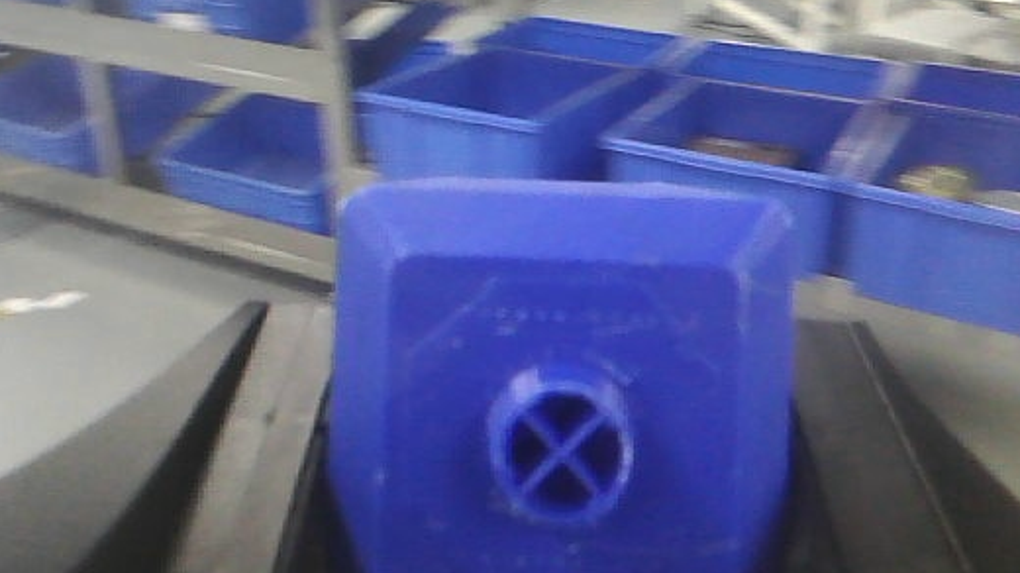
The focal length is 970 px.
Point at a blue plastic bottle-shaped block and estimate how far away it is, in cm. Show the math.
Location: (560, 448)
Opposite edges: (332, 408), (788, 422)
Size in the image = √((788 - 332)² + (422 - 408)²) = 456 px
Actual size ≈ 4.5 cm
Depth = focal length × actual size / size in the image = 970 × 4.5 / 456 = 9.6 cm
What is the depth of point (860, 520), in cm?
8.2
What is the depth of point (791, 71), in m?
2.054
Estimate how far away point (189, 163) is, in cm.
211.7
